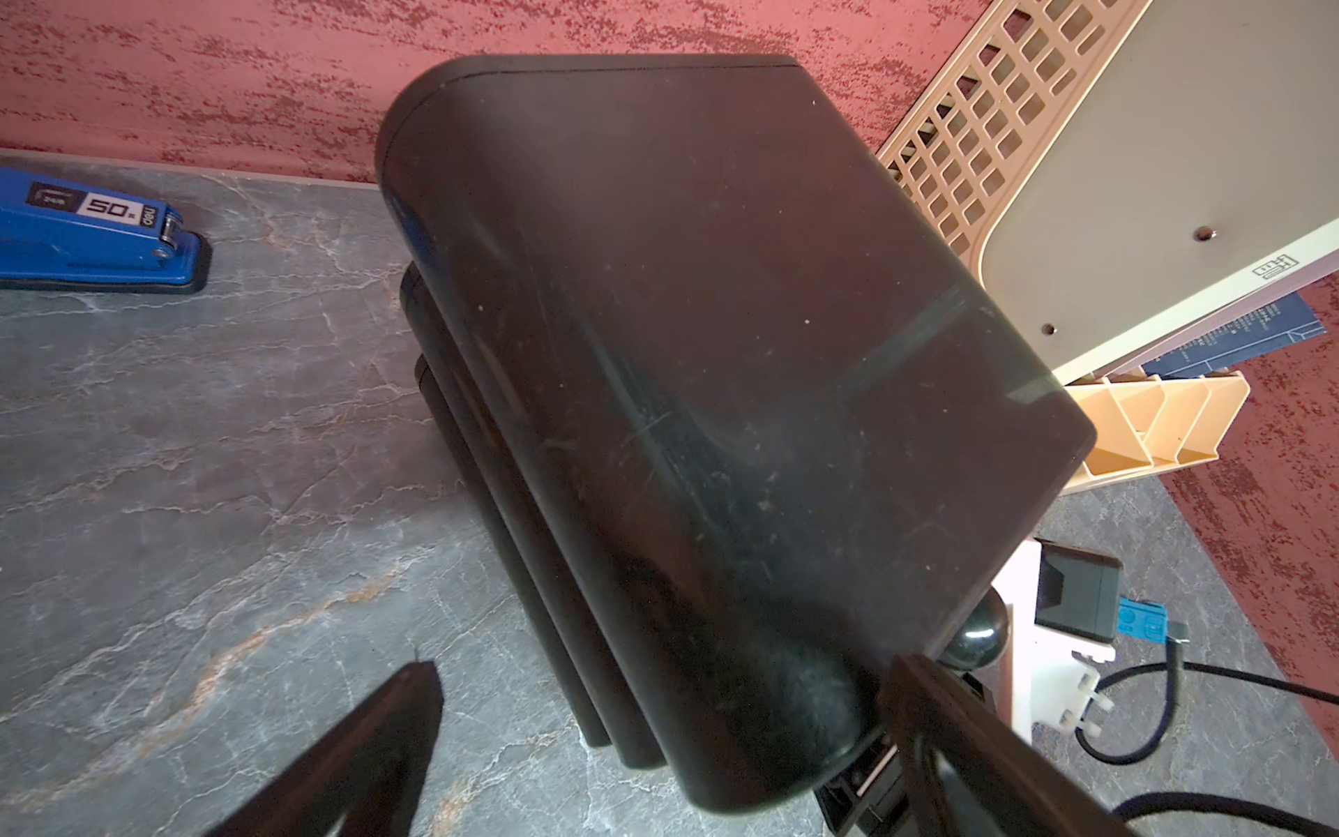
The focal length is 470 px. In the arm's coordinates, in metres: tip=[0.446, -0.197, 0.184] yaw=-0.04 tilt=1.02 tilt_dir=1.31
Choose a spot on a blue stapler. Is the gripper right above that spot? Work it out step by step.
Blue stapler: pixel (114, 228)
Spot straight below the gripper: (651, 681)
Offset right in the image ~ -0.231 m
Offset up in the image ~ 0.180 m
Image right, in the arm's axes = (cos(yaw), sin(yaw)) = (cos(-0.04), sin(-0.04)) = (0.999, -0.040)
Image up, in the arm's axes = (-sin(yaw), cos(yaw)) = (0.040, 0.999)
Move = offset right * image right + offset up * image up = -0.231 * (0.999, -0.040) + 0.180 * (0.040, 0.999) = (-0.224, 0.189) m
Goal = tip + move = (0.446, -0.197) + (-0.224, 0.189) = (0.222, -0.008) m
Length of the move = sqrt((-0.224)**2 + 0.189**2) = 0.293 m
Lined up (within 0.02 m)? 0.293 >= 0.02, so no
